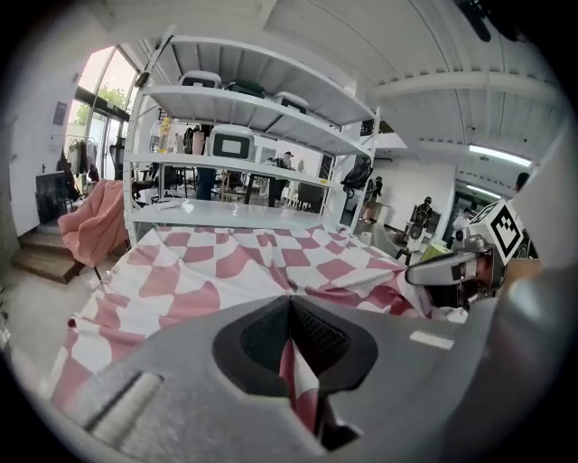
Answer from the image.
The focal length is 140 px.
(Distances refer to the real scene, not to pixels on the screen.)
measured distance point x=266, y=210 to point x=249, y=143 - 709 millimeters
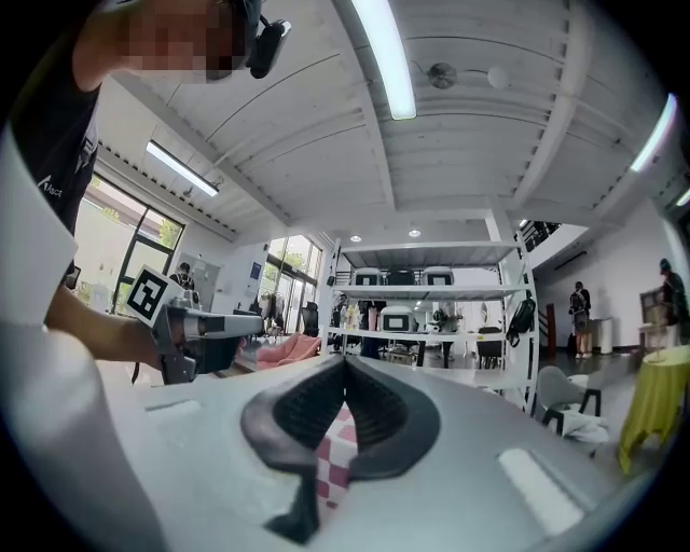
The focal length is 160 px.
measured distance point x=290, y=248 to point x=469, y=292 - 5822 millimeters
